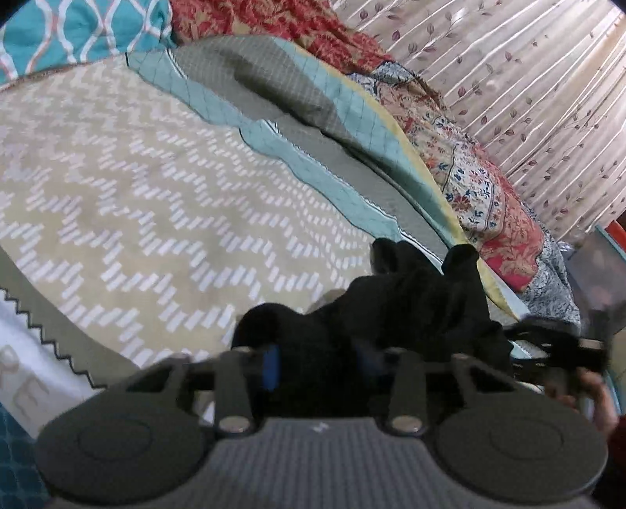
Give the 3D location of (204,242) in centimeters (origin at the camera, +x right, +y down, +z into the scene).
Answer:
(-7.2, -1.6, 17.1)

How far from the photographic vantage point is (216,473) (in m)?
0.043

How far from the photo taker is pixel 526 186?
1049 mm

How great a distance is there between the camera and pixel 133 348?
105 mm

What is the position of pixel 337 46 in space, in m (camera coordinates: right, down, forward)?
(0.045, -0.564, 0.582)

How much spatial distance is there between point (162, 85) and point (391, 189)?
37.2cm

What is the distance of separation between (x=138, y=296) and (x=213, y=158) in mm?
158

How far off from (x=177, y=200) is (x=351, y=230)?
0.178 meters

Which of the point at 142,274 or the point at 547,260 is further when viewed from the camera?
the point at 547,260

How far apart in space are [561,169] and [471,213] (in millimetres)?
973

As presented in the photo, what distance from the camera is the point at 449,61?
0.808 metres

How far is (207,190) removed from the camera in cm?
20.4

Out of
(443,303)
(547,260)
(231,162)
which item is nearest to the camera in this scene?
(443,303)

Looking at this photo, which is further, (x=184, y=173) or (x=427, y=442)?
(x=184, y=173)

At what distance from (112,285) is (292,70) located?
47.2 centimetres

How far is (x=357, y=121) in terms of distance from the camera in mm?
452

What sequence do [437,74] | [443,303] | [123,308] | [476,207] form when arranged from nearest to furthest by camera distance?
1. [123,308]
2. [443,303]
3. [476,207]
4. [437,74]

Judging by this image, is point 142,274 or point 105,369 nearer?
point 105,369

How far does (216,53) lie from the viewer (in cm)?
35.9

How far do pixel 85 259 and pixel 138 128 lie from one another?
151 mm

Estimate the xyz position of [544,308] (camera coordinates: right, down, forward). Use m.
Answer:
(0.648, 0.114, 0.651)

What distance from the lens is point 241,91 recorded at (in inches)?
14.99

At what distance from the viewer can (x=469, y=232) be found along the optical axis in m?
0.534
